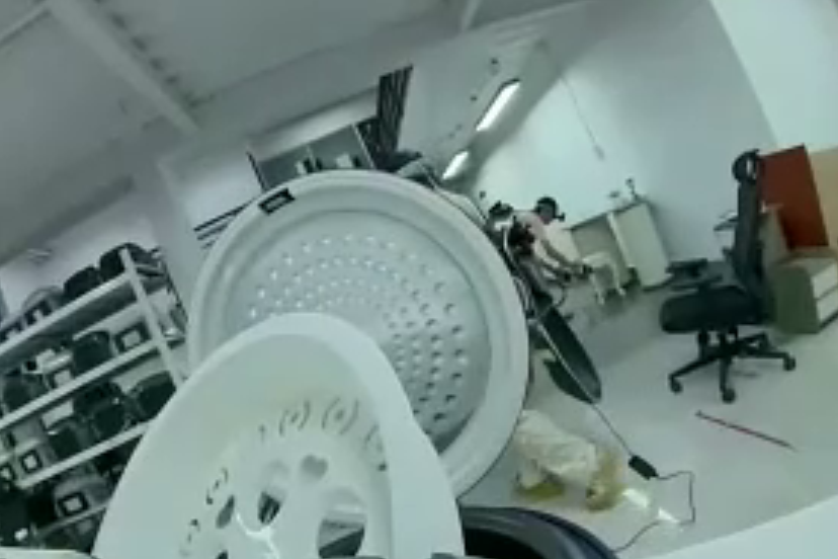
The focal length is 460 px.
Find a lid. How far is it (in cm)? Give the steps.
Pixel: (387, 281)
Edge pixels: (224, 234), (525, 380)
Apparent span = √((525 - 224)² + (380 - 234)²) = 335 px
Actual span ≈ 25.1 cm
Distance = focal length × actual span / apparent span = 460 × 25.1 / 335 = 34.5 cm
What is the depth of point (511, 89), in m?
4.29
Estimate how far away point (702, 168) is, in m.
2.86
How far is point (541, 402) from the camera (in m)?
3.01
